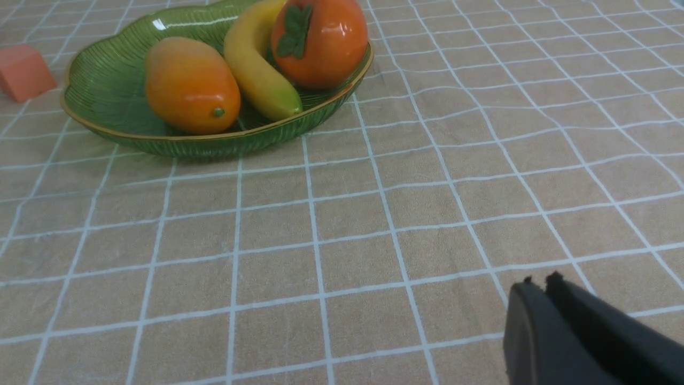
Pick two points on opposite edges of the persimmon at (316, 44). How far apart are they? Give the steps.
Real span ~ 7.9 cm
Opposite edges: (271, 44), (367, 44)
Span in the image = 367 - 271 = 96 px
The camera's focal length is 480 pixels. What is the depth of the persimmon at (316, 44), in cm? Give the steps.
Depth = focal length * real span / span in the image = 480 * 7.9 / 96 = 39.5 cm
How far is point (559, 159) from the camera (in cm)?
34.1
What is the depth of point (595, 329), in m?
0.086
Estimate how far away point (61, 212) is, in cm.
32.7
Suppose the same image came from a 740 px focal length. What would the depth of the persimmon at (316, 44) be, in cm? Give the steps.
Depth = focal length * real span / span in the image = 740 * 7.9 / 96 = 60.9 cm
